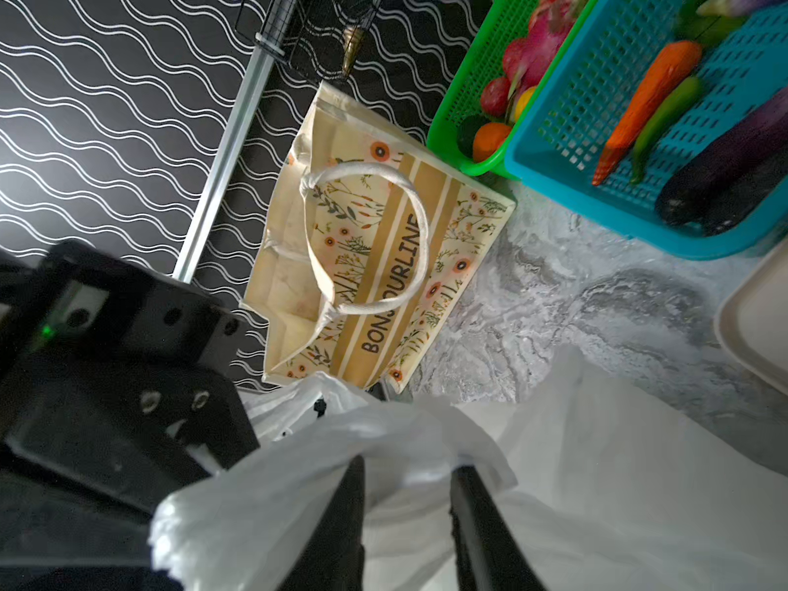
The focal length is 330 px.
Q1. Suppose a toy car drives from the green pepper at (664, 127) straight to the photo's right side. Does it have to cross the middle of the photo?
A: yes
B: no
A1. B

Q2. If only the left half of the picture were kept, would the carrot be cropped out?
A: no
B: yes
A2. B

